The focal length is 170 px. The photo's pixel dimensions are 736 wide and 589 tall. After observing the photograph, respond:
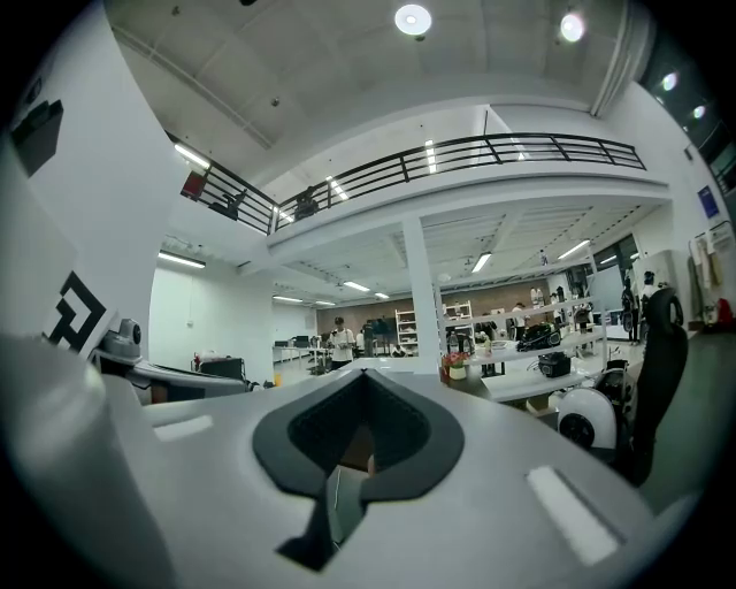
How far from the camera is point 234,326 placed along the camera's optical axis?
9.801 ft

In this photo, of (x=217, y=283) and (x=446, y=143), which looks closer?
(x=446, y=143)

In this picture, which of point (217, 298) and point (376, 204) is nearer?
point (376, 204)

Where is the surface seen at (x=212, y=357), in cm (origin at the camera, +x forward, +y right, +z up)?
(226.1, -264.8, -112.4)

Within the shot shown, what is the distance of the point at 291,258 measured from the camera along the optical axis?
2.60 m

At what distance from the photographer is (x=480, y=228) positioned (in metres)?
2.45

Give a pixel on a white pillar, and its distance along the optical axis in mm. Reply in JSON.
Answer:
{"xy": [415, 288], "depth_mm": 1690}

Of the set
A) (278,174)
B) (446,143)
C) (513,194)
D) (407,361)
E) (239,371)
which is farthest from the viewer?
(278,174)

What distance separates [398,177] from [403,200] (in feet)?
2.46

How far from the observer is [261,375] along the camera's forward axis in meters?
3.33

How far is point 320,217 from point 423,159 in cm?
169.3

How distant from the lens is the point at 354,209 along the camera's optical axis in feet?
6.55

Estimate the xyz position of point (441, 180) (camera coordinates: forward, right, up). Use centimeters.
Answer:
(163.1, 78.8, 120.7)

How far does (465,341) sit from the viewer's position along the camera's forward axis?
5.183 ft

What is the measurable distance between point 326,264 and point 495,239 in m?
3.36

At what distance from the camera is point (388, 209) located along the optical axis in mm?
1923

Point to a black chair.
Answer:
(658,368)

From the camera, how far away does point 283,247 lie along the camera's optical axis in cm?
254.7

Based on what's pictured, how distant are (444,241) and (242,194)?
12.567 feet
